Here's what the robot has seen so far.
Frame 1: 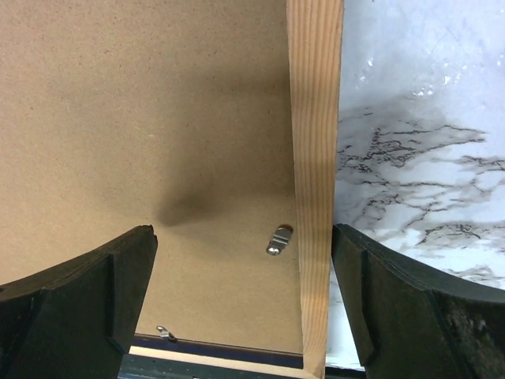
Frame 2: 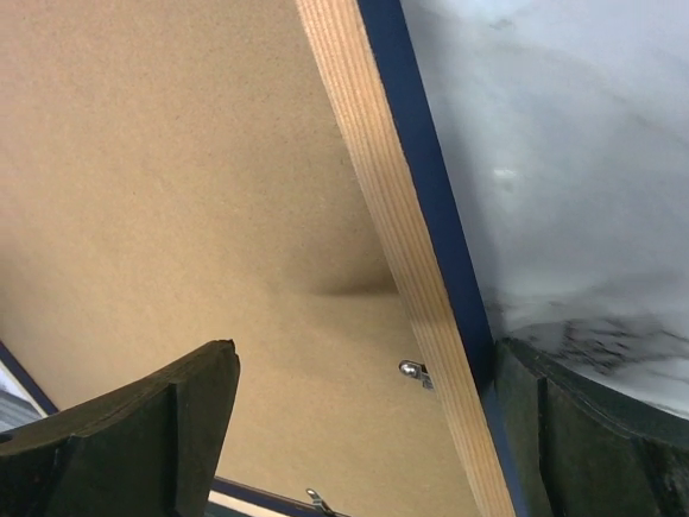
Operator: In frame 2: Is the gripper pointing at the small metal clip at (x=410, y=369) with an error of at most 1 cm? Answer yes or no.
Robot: No.
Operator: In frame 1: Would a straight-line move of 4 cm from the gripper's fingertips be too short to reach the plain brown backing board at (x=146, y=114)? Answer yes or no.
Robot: Yes.
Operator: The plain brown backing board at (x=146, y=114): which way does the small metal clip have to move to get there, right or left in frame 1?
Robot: left
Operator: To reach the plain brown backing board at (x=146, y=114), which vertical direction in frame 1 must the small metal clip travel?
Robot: up
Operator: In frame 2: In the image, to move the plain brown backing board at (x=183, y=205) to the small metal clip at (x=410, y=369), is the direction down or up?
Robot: down
